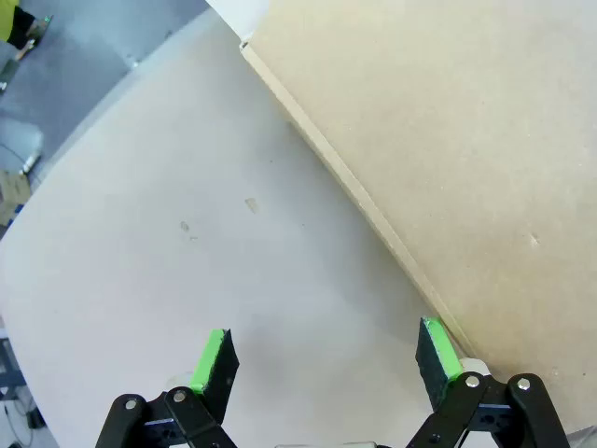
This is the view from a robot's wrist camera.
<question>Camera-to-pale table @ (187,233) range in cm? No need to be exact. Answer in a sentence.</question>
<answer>From the lens, the pale table @ (187,233) is about 26 centimeters away.</answer>
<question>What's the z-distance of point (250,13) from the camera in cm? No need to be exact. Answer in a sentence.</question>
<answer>Point (250,13) has a depth from the camera of 16 centimeters.</answer>
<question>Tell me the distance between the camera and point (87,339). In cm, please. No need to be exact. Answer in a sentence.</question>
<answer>The z-distance from the camera to point (87,339) is 27 centimeters.</answer>
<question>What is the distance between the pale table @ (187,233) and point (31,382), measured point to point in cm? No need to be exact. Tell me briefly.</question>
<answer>Straight-line distance, the pale table @ (187,233) to point (31,382): 30 centimeters.</answer>
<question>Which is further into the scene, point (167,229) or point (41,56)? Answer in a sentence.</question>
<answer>In terms of distance to the camera, between point (167,229) and point (41,56) the larger belongs to point (41,56).</answer>
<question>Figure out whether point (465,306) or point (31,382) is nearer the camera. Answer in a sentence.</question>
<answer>Checking point (31,382) against point (465,306), the one with less depth is point (465,306).</answer>
